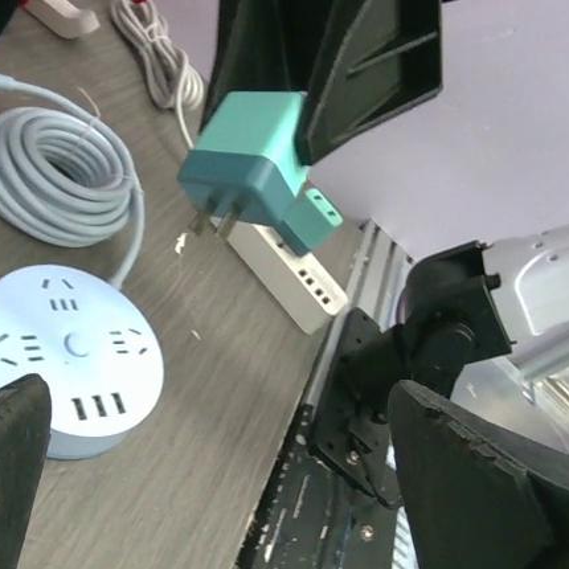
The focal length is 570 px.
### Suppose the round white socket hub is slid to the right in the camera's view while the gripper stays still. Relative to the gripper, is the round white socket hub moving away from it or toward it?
Toward it.

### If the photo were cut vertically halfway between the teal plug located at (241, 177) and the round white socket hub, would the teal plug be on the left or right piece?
Right.

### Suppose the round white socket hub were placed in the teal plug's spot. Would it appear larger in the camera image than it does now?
Yes.

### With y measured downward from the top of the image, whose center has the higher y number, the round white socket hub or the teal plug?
The round white socket hub.

